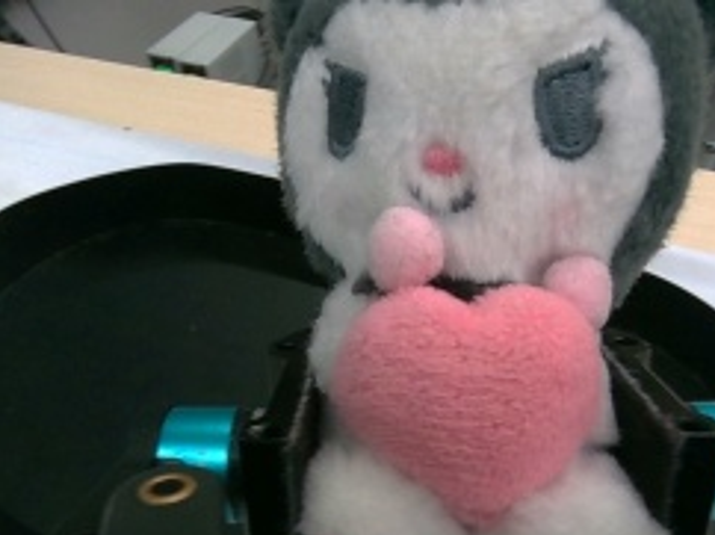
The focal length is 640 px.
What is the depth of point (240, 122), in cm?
35.2
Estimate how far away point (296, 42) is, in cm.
8.1
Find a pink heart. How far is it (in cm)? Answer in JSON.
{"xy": [468, 388], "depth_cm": 6.9}
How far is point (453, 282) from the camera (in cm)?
7.9
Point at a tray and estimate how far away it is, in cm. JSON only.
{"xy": [36, 388], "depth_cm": 23.0}
